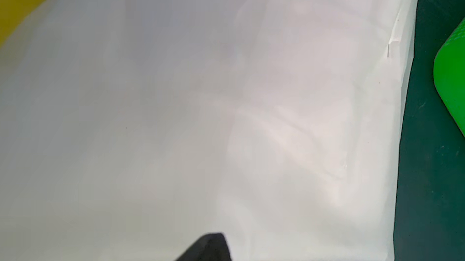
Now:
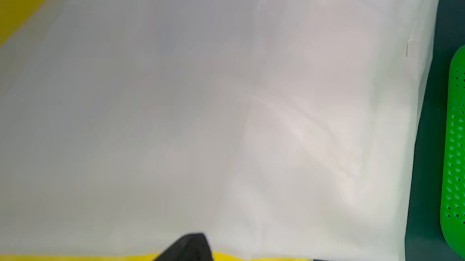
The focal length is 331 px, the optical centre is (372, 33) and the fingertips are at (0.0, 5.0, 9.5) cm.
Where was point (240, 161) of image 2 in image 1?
[226, 174]
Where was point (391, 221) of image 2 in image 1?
[379, 219]
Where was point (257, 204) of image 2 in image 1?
[245, 215]
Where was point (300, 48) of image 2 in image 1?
[281, 59]
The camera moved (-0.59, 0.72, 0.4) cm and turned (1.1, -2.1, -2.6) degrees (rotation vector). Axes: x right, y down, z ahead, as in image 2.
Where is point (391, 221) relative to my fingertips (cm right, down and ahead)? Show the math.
Same point in image 1: (379, 219)
Lens distortion: small
Corrected for the turn = (379, 219) rotated by (-1.1, 2.1, 2.6) degrees = (383, 228)
Disparity in x = 383 − 391 = -8 px, too small to triangulate
Depth ≈ 24.2 cm
Right of the camera ≈ 1.4 cm
Down from the camera ≈ 12.9 cm
Offset = (right, down, depth) − fingertips = (1.4, 12.9, 24.2) − (0.0, 5.0, 9.5) = (1.4, 7.9, 14.7) cm
If I closed now, would that point be between the fingertips? no
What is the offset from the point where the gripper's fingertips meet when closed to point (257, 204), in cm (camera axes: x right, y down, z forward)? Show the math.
Same point in image 1: (245, 215)
Lens distortion: small, but non-square pixels can throw off triangulation
Depth ≈ 18.1 cm
Right of the camera ≈ -6.3 cm
Down from the camera ≈ 8.8 cm
Offset = (right, down, depth) − fingertips = (-6.3, 8.8, 18.1) − (0.0, 5.0, 9.5) = (-6.3, 3.8, 8.6) cm
If I closed now, would that point be between the fingertips? no
